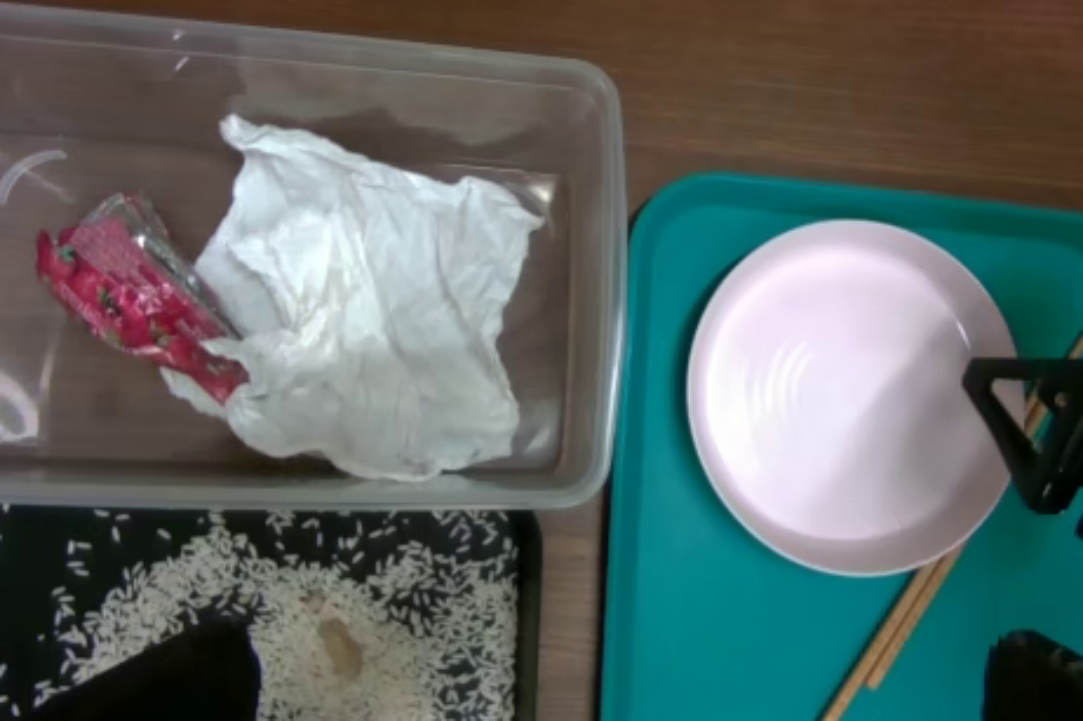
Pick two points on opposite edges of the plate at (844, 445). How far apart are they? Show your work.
Actual span ≈ 18.7 cm
Edge pixels: (842, 574), (856, 222)
Apparent span = √((856 - 842)² + (574 - 222)²) = 352 px
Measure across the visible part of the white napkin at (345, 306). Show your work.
Actual span ≈ 14.6 cm
Edge pixels: (198, 272), (493, 341)
Apparent span = √((493 - 198)² + (341 - 272)²) = 303 px
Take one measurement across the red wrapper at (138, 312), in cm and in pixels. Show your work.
Actual span ≈ 4.9 cm
Edge pixels: (101, 338), (194, 274)
Apparent span = √((194 - 101)² + (338 - 274)²) = 113 px
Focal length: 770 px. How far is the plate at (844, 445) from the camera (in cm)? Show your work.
Distance from the camera = focal length · actual span / apparent span = 770 · 18.7 / 352 = 40.9 cm
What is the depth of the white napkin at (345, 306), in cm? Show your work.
Distance from the camera = focal length · actual span / apparent span = 770 · 14.6 / 303 = 37.1 cm
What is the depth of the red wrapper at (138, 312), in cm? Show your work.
Distance from the camera = focal length · actual span / apparent span = 770 · 4.9 / 113 = 33.4 cm
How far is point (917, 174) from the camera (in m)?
0.446
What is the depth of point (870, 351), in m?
0.423
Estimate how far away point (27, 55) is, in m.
0.308
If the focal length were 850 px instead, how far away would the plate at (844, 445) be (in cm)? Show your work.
Distance from the camera = focal length · actual span / apparent span = 850 · 18.7 / 352 = 45.2 cm
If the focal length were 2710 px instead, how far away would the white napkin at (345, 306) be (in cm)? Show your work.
Distance from the camera = focal length · actual span / apparent span = 2710 · 14.6 / 303 = 130.6 cm
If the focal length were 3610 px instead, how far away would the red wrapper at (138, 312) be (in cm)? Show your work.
Distance from the camera = focal length · actual span / apparent span = 3610 · 4.9 / 113 = 156.5 cm
